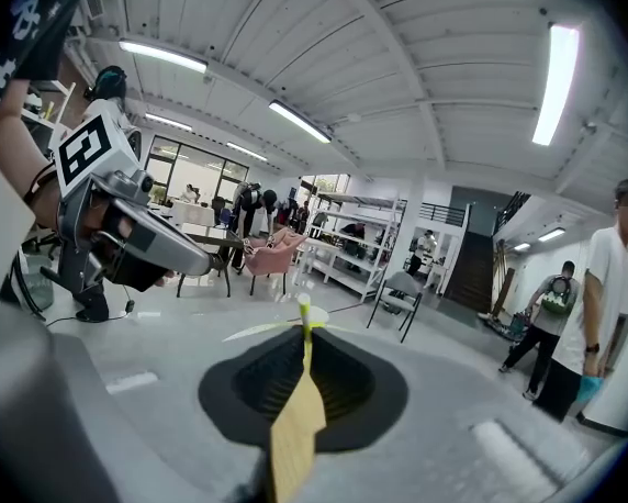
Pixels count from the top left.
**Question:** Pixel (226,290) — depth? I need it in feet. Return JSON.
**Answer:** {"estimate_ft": 6.3}

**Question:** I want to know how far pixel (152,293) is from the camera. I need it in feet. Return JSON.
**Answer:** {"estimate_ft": 4.1}

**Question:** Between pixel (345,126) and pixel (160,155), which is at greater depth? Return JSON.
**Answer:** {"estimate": "pixel (160,155)"}

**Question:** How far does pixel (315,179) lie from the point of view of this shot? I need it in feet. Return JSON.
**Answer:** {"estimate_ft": 18.4}

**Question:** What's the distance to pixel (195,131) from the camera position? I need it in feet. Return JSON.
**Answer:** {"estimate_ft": 12.5}

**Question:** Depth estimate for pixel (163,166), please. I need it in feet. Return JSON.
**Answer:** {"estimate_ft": 12.9}

